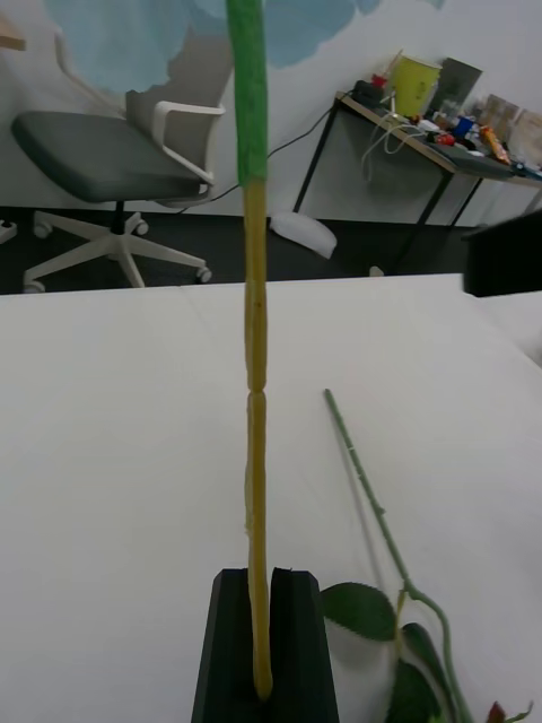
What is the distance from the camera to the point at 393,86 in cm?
199.4

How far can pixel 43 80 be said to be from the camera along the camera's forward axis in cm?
151.2

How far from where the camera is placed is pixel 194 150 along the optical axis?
1344 millimetres

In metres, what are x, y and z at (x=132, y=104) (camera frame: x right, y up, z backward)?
(-0.456, 0.865, -1.473)

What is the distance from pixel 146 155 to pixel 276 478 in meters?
1.349

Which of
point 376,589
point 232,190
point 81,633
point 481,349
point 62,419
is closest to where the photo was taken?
point 81,633

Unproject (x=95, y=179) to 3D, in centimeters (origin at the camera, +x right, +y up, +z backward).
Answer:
(-47.1, 49.7, -119.6)

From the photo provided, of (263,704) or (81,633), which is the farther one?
(81,633)

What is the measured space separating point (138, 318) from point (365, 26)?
2.087m

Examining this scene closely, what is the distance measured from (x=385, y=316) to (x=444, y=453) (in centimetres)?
22.3

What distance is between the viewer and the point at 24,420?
31.5cm

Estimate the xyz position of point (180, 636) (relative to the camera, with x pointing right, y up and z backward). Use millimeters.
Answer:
(-50, -156, -249)

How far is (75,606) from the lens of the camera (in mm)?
243

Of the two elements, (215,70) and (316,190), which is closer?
(215,70)

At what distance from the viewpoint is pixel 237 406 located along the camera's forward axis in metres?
0.393

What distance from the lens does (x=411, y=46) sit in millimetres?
2042

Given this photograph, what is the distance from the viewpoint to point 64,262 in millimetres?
1506

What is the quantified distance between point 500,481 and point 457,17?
2452mm

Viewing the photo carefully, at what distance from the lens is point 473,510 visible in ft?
1.282

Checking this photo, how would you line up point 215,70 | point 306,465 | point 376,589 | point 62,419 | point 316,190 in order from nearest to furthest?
point 376,589 → point 62,419 → point 306,465 → point 215,70 → point 316,190

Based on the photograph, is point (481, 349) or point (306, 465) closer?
point (306, 465)

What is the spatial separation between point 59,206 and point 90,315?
175.3 cm

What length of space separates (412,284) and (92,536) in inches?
23.37
